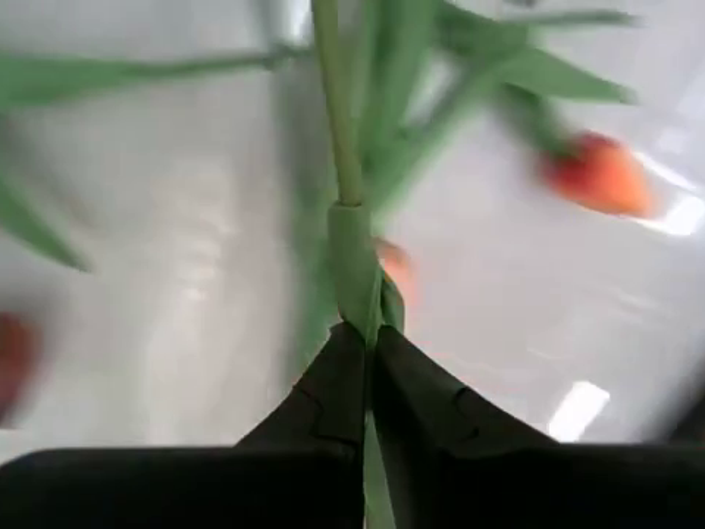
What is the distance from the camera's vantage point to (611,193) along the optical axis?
233 mm

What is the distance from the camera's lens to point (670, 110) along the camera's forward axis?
0.850ft

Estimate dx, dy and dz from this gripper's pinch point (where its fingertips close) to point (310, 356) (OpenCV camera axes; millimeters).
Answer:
(-26, 29, 141)

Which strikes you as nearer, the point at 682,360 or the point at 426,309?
the point at 426,309

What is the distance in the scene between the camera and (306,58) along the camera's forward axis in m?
0.18

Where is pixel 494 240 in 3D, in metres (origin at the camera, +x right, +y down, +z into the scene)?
(0.075, -0.013, 0.259)

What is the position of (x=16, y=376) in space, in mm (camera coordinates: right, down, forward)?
(-144, 48, 193)

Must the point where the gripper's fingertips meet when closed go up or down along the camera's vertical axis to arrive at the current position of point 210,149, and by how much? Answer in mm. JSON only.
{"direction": "up", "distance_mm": 66}

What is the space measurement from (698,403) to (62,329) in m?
0.44

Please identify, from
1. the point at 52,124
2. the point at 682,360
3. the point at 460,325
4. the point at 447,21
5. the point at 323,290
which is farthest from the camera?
the point at 682,360

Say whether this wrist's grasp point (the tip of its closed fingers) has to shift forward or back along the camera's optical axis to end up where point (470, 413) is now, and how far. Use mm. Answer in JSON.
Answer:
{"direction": "back", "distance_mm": 43}

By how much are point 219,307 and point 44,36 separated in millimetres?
126

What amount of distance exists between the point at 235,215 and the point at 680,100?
0.778 feet

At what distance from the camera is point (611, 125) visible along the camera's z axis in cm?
25.0

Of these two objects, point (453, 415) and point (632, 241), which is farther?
point (632, 241)

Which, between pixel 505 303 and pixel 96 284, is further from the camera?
pixel 505 303

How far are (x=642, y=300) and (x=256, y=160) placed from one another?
0.27 m

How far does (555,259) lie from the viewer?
28.2 centimetres

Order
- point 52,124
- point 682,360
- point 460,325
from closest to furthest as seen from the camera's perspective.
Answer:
point 52,124 → point 460,325 → point 682,360

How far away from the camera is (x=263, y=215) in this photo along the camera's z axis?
20.8 centimetres

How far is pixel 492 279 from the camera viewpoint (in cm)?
27.2

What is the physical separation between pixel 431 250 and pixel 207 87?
0.13 metres

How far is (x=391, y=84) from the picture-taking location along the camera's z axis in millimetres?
198

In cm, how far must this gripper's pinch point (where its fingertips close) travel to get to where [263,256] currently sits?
11.9

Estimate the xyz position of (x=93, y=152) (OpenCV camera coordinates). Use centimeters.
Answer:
(-9.8, -4.3, 17.3)

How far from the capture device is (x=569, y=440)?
376 mm

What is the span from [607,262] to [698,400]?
0.18 metres
